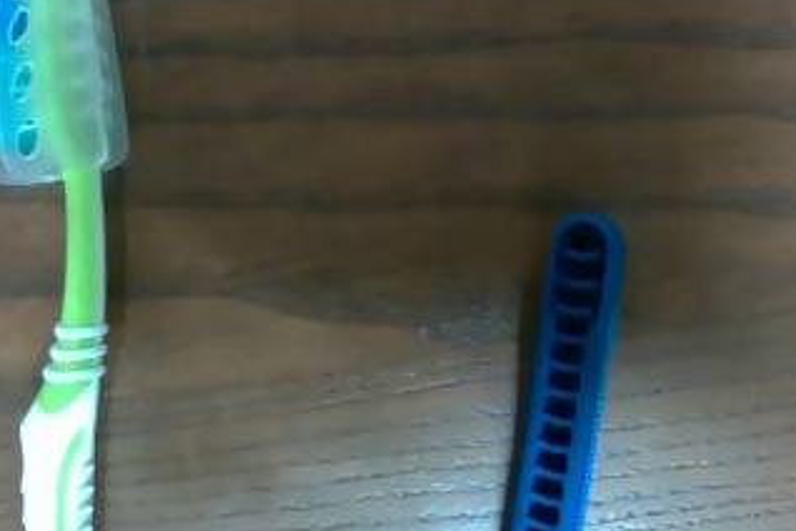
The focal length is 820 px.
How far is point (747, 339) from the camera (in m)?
0.135
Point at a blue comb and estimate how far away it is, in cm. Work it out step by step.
Location: (589, 244)
Endpoints: (514, 500), (583, 511)
Size in pixels = sqrt((583 - 514)^2 + (511 - 500)^2) = 70 px
Real size: about 1.1 cm
Distance from the camera = focal length * real size / size in pixels = 820 * 1.1 / 70 = 12.9 cm
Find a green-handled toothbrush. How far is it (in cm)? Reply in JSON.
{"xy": [16, 1], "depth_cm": 11.4}
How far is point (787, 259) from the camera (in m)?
0.133
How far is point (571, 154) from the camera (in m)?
0.131
